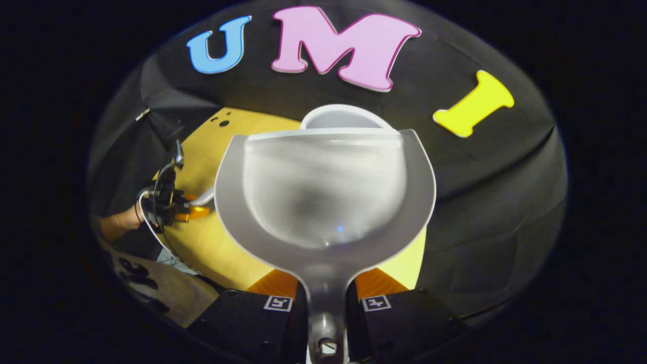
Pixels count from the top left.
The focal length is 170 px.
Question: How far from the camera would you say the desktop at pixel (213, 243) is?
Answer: 37.1 cm

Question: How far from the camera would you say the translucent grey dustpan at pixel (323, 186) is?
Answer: 16.3 cm

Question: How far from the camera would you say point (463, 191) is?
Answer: 57.1 cm

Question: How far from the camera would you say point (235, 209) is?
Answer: 13.5 cm

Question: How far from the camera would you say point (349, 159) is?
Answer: 16.6 cm

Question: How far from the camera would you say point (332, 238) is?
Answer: 14.7 cm

